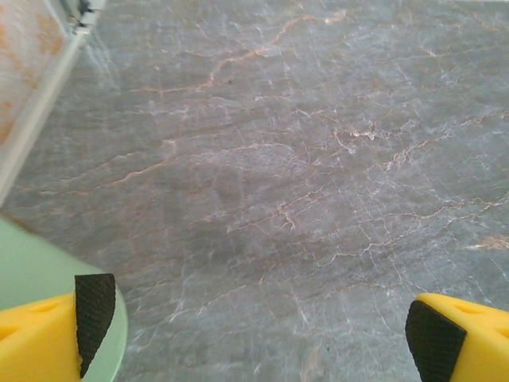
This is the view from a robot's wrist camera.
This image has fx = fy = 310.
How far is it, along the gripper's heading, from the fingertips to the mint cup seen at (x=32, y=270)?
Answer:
30 millimetres more.
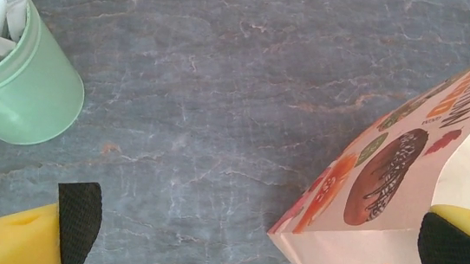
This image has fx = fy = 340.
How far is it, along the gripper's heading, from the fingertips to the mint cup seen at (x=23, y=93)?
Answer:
178 millimetres more.
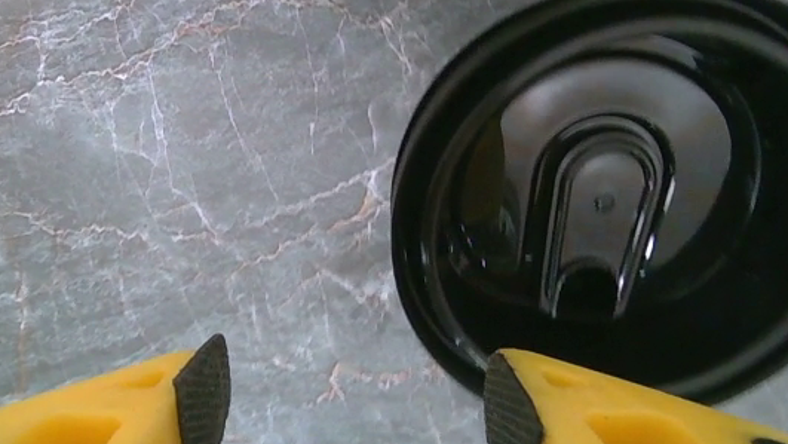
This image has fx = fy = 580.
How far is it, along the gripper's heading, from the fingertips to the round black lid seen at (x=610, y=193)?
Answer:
37 millimetres more.
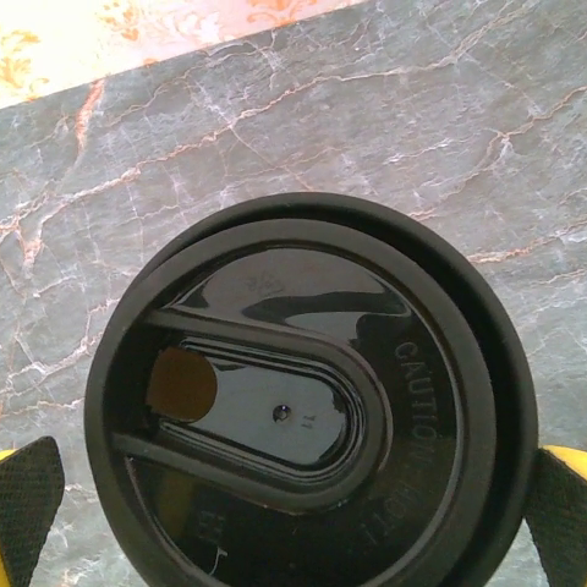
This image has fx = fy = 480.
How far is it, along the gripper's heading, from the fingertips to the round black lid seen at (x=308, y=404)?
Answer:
8 millimetres more.
